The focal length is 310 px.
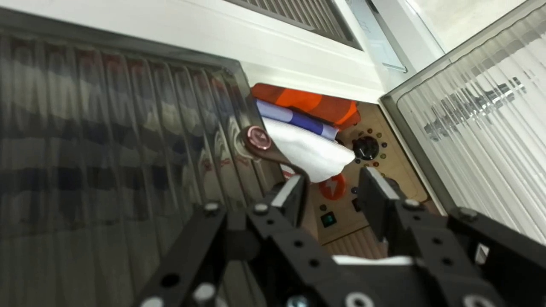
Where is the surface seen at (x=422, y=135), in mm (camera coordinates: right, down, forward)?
(146, -18, 306)

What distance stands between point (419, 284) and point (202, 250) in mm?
64

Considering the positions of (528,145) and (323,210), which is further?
(323,210)

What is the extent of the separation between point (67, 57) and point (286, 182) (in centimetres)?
12.2

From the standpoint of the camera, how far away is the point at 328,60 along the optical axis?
0.974 ft

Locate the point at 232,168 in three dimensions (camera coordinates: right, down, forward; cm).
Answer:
(-2.2, 0.8, 16.9)

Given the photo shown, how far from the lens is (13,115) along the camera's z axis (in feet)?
0.416

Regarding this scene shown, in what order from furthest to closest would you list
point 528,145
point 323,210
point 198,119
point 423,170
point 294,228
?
point 323,210
point 423,170
point 528,145
point 198,119
point 294,228

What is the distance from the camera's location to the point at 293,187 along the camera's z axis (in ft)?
0.464

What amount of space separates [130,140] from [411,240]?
12.8cm

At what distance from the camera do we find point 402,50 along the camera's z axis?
0.692 meters

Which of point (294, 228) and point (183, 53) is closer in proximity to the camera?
point (294, 228)

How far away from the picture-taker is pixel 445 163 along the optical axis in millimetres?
290

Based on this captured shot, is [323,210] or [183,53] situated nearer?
[183,53]

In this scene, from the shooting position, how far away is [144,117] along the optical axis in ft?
0.521

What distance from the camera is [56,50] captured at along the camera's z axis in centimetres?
15.0

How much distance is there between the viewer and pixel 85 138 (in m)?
0.138

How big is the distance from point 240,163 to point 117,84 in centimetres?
7.4

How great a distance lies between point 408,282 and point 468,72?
26.7 centimetres

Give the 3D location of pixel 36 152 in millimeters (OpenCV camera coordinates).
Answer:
(-94, -1, 125)

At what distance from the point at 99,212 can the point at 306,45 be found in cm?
22.6

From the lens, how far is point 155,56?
180 mm

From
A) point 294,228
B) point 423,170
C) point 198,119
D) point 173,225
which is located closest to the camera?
point 294,228
